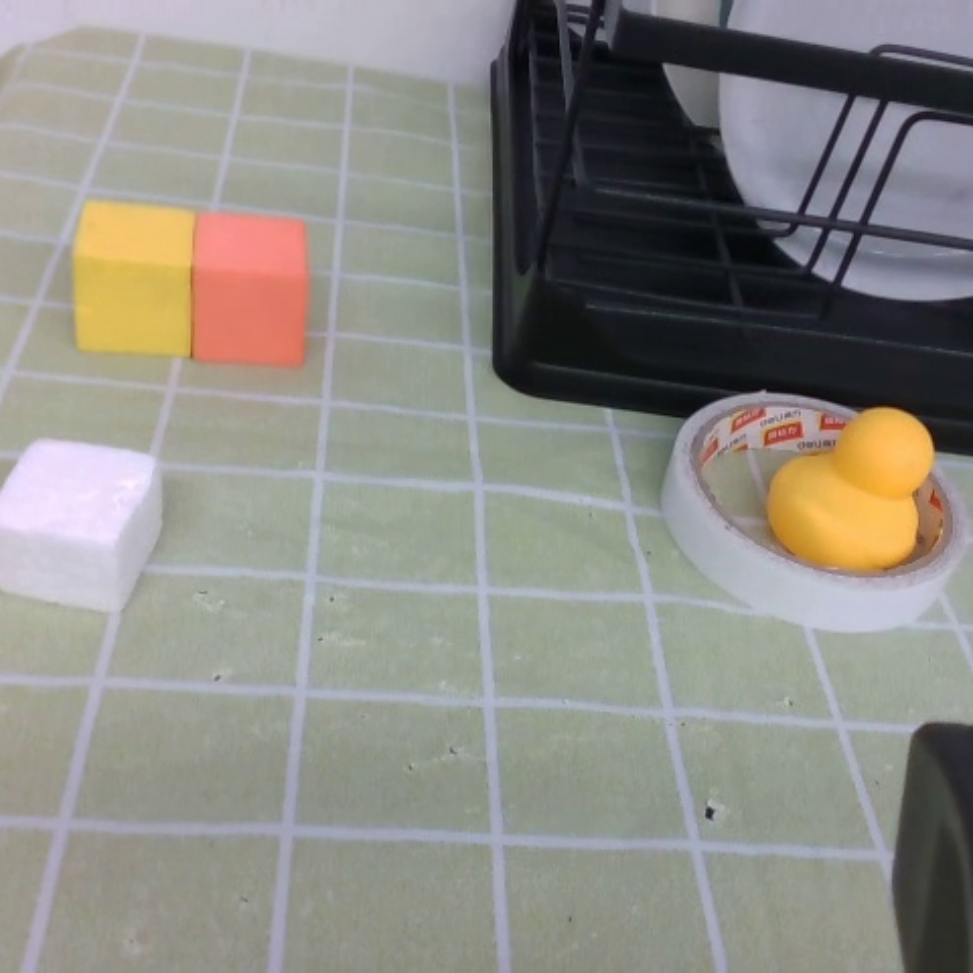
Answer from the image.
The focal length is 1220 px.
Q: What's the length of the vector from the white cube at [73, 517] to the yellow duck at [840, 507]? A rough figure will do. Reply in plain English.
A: Around 0.23 m, point to point.
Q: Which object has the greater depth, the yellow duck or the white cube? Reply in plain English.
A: The yellow duck is the farther one.
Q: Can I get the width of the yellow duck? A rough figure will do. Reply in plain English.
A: About 0.04 m, judging by the image.
